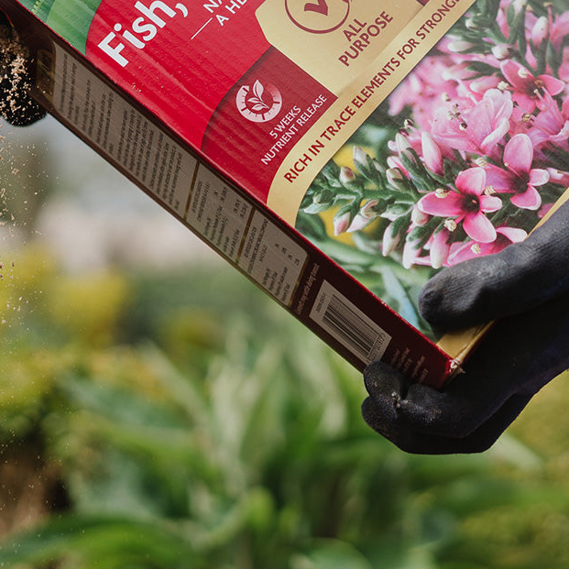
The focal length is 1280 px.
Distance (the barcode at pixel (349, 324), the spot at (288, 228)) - 6.2 cm.
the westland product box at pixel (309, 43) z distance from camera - 62.2 cm.
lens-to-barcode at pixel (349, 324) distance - 62.0 cm.
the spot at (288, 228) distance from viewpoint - 59.6 cm.
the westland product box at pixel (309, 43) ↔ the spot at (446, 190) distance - 9.7 cm.
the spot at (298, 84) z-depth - 61.5 cm.
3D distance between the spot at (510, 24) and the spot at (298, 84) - 11.6 cm.
